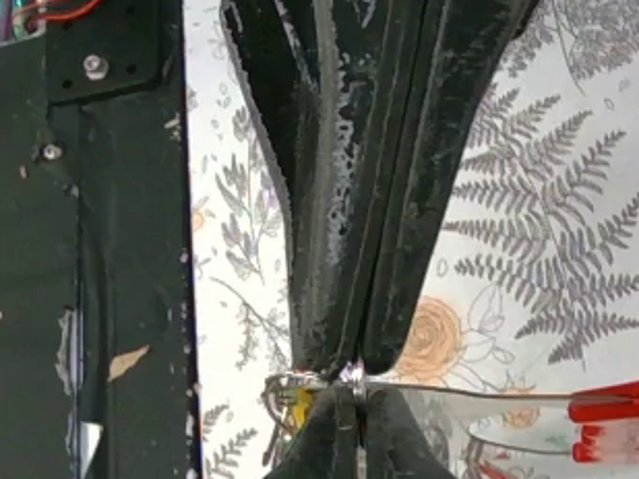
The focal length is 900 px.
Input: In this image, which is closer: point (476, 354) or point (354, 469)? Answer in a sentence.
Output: It looks like point (354, 469) is nearer.
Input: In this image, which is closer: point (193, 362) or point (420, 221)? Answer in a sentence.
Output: It looks like point (420, 221) is nearer.
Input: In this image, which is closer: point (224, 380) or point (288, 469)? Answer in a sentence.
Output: It looks like point (288, 469) is nearer.
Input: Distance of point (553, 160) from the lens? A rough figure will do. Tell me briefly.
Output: Roughly 44 cm from the viewpoint.
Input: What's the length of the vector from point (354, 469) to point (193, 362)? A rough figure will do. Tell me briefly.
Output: About 36 cm apart.
